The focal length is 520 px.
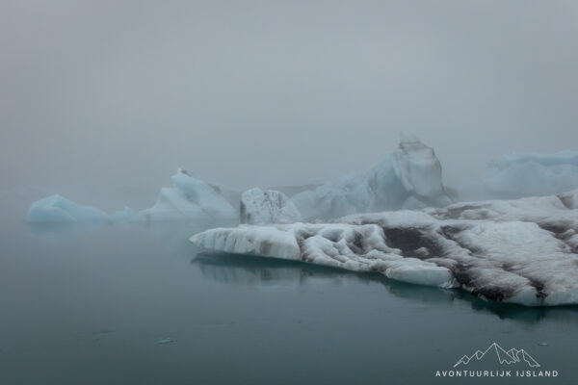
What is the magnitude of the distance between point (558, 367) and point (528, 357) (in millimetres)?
425

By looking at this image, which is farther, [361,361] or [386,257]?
[386,257]

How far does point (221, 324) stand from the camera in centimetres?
889

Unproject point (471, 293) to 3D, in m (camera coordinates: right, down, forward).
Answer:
(3.60, 1.99, 10.32)

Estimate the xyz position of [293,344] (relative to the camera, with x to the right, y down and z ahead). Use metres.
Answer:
(0.06, 2.27, 7.83)

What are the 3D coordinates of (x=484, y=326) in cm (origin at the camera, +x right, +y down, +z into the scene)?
(315, 217, 845)

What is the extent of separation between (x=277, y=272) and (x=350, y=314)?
4.33 metres

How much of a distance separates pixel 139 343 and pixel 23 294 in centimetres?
515

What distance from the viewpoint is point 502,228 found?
42.2ft

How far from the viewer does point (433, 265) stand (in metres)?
11.5

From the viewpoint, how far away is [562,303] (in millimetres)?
9219

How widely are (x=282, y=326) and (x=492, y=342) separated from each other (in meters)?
3.27

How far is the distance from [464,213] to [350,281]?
18.7ft

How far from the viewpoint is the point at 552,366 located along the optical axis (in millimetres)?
6812

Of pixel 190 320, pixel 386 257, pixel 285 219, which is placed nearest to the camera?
pixel 190 320

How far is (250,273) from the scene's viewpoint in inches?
539

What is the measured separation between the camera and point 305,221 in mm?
20188

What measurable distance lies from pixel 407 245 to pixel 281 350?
695 cm

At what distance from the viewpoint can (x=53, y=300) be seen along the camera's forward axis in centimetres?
1100

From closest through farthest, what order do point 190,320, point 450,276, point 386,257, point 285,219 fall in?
point 190,320, point 450,276, point 386,257, point 285,219

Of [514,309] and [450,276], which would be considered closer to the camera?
[514,309]

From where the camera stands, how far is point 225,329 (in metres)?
8.62

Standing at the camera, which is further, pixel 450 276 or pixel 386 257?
pixel 386 257
